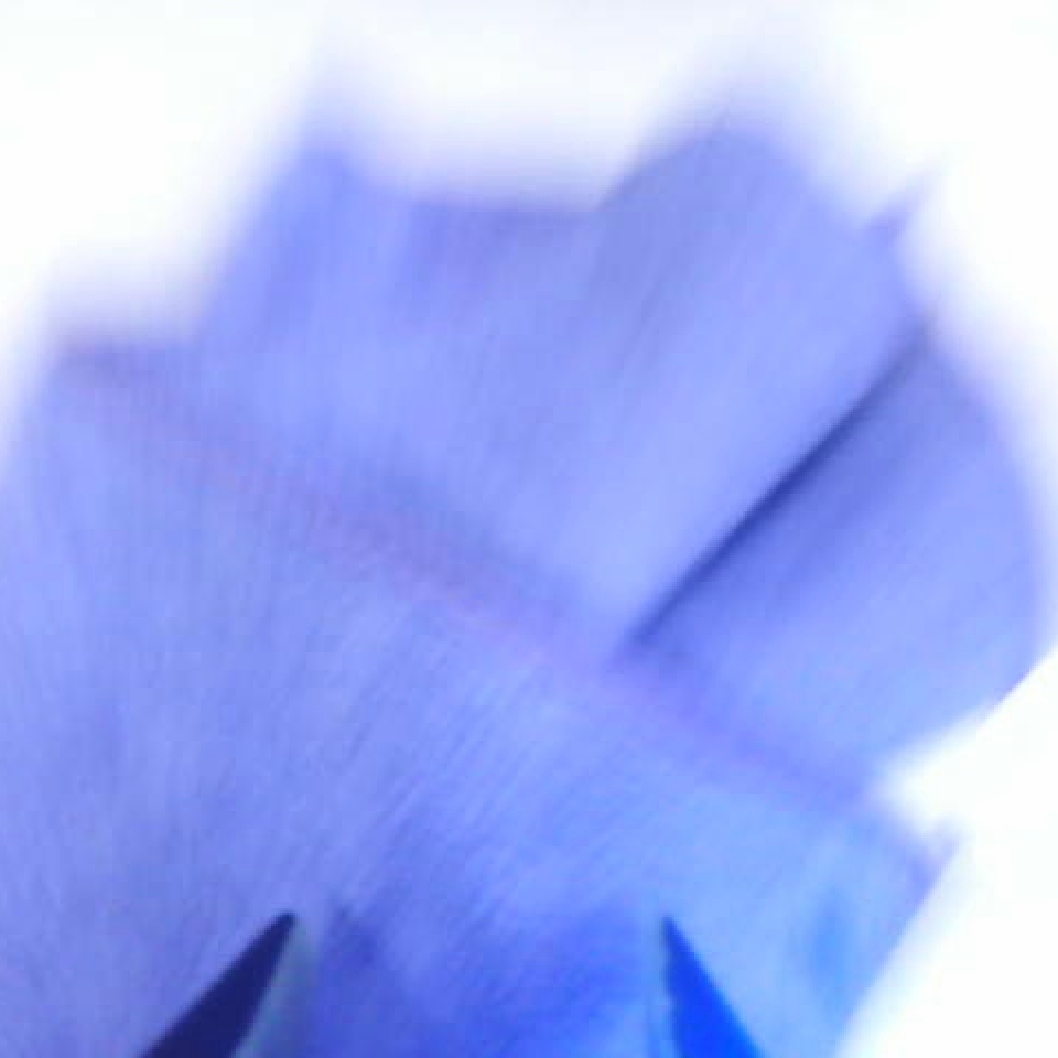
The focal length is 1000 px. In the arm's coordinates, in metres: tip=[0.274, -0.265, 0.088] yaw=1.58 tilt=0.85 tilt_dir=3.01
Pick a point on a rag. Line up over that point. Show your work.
Rag: at (512, 554)
Spot straight below the gripper: (439, 910)
Gap right in the image ≈ 0.009 m
Gap up in the image ≈ 0.057 m
Image right, in the arm's axes = (cos(yaw), sin(yaw)) = (cos(1.58), sin(1.58)) = (-0.009, 1.000)
Image up, in the arm's axes = (-sin(yaw), cos(yaw)) = (-1.000, -0.009)
Move = gap right × image right + gap up × image up = 0.009 × (-0.009, 1.000) + 0.057 × (-1.000, -0.009) = (-0.057, 0.008) m
Goal = tip + move = (0.274, -0.265) + (-0.057, 0.008) = (0.217, -0.257) m
Distance to move = √((-0.057)² + 0.008²) = 0.058 m
Lined up to begin with (within 0.02 m)? 0.058 ≥ 0.02, so no
